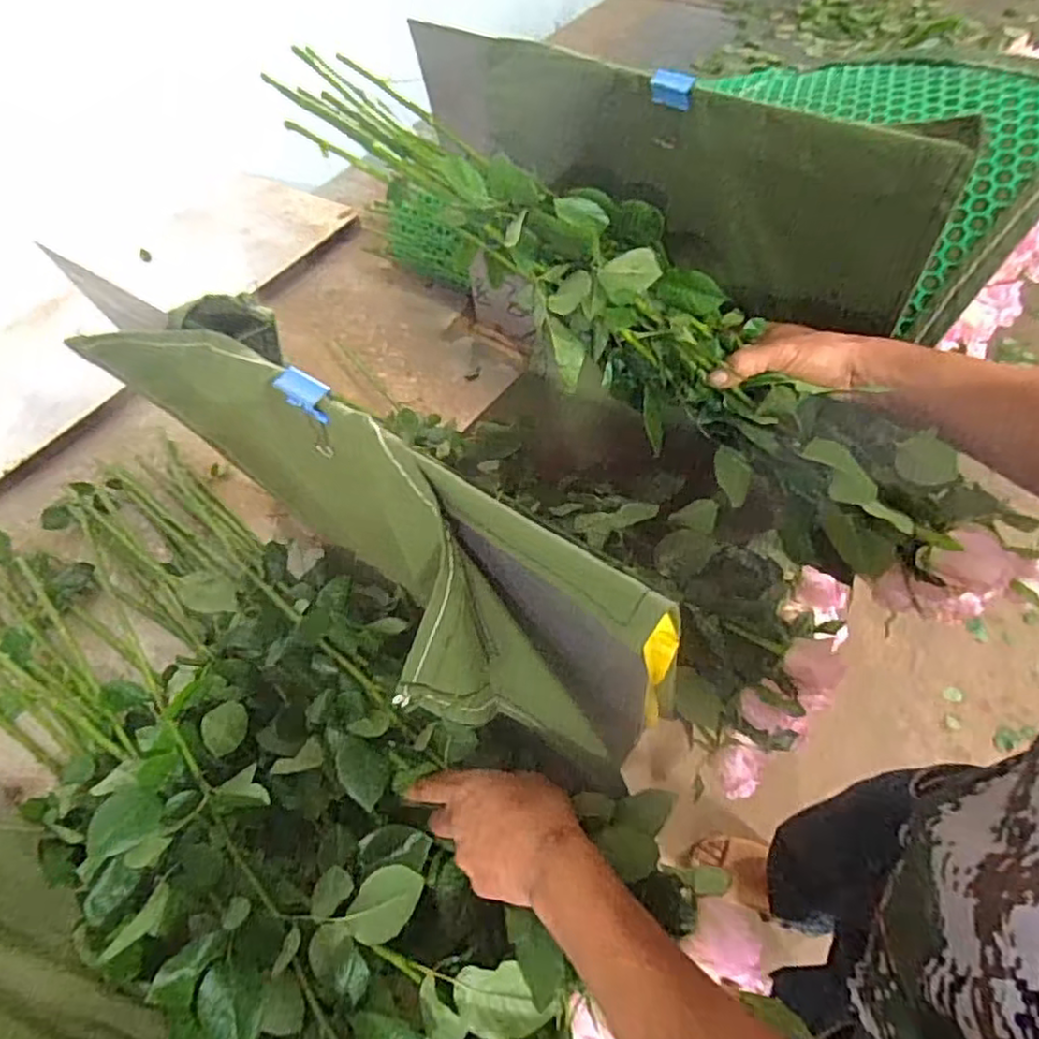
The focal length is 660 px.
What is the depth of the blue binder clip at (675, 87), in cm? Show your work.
Endpoints: (649, 83), (691, 94)
True span ≈ 3.5 cm
Span in the image = sqrt((691 - 649)^2 + (94 - 83)^2) = 43 px
Distance from the camera = focal length * true span / span in the image = 660 * 3.5 / 43 = 53.7 cm
